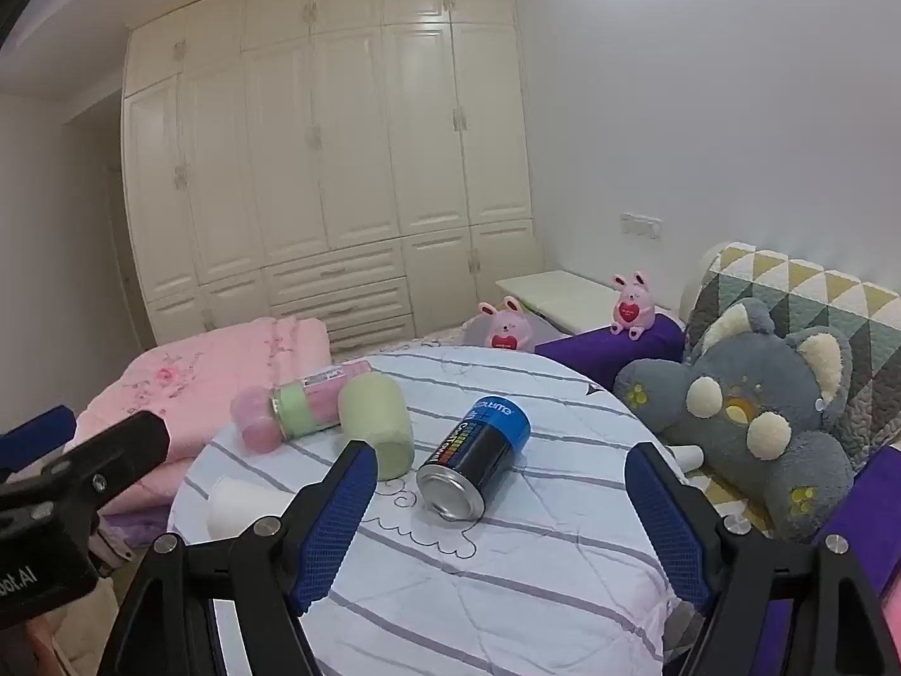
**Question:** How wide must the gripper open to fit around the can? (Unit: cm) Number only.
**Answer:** 5.7

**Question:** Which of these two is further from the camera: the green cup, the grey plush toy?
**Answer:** grey plush toy

